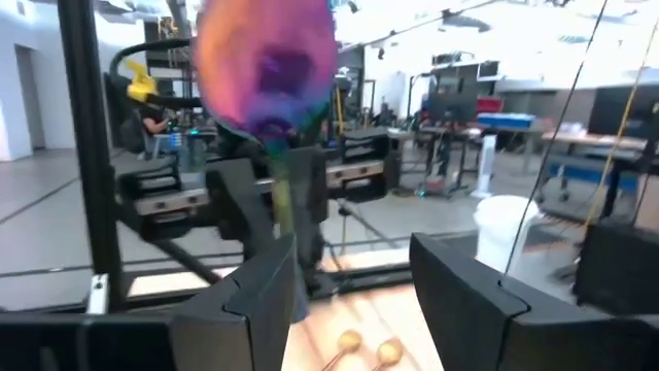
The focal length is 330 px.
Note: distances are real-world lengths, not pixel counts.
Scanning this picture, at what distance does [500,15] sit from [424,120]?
1.83 m

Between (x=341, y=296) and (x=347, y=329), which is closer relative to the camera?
(x=347, y=329)

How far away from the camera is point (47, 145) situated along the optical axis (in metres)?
5.54

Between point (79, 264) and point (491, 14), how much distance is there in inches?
231.66

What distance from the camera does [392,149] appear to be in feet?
0.85

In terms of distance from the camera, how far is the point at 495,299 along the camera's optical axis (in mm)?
65

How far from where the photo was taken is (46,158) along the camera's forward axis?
17.925 feet

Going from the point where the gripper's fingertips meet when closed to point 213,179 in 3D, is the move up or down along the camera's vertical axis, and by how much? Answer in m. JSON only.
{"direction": "up", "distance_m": 0.024}

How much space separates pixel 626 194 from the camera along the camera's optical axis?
3179 millimetres

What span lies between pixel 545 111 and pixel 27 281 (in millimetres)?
6130

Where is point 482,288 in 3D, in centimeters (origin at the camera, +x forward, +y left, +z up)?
(7.0, -3.3, -2.1)

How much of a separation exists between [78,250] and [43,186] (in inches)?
87.51

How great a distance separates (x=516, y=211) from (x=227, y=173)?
2.50 m

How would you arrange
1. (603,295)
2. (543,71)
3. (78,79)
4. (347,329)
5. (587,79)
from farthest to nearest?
1. (543,71)
2. (587,79)
3. (603,295)
4. (347,329)
5. (78,79)

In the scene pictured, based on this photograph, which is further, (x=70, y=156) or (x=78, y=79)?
(x=70, y=156)

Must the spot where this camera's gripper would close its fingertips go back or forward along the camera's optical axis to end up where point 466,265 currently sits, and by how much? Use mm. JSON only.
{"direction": "back", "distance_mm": 28}

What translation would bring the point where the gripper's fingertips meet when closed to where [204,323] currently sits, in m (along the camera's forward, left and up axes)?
(-0.070, 0.025, 0.002)

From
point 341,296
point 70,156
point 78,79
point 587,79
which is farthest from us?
point 70,156

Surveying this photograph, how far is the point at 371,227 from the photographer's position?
3.74 meters

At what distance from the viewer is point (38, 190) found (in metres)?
4.07

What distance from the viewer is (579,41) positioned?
4.60 meters

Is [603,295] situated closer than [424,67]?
Yes

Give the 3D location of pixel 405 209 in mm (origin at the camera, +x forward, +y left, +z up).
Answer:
(4444, -1043, -289)

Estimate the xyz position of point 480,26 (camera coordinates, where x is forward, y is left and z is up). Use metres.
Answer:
(5.045, -2.341, 2.461)

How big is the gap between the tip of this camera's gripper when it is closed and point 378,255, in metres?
0.84

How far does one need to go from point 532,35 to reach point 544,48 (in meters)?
0.25

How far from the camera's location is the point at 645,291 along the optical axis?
2020 mm
